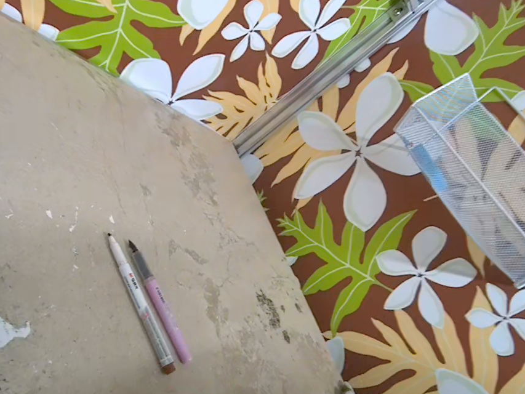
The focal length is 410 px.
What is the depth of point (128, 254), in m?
0.402
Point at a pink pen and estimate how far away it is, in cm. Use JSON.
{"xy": [139, 261], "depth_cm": 39.9}
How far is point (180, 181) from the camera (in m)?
0.559
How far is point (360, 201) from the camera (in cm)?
75.4
